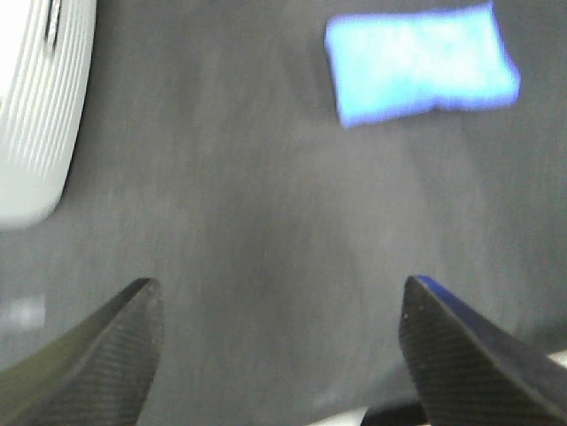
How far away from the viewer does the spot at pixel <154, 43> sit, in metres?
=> 0.46
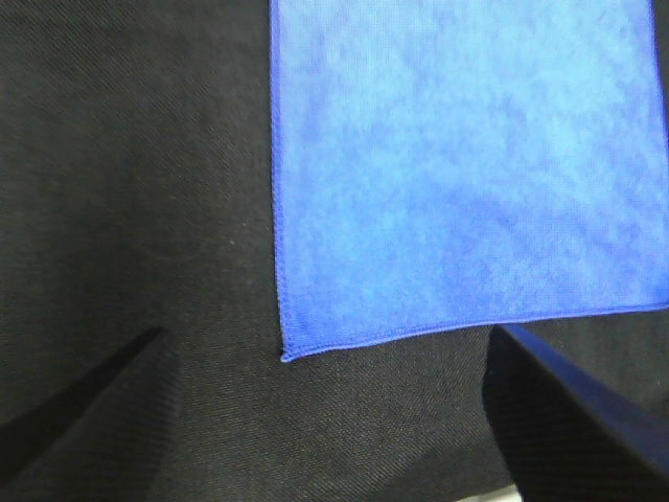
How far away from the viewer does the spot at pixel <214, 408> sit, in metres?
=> 0.25
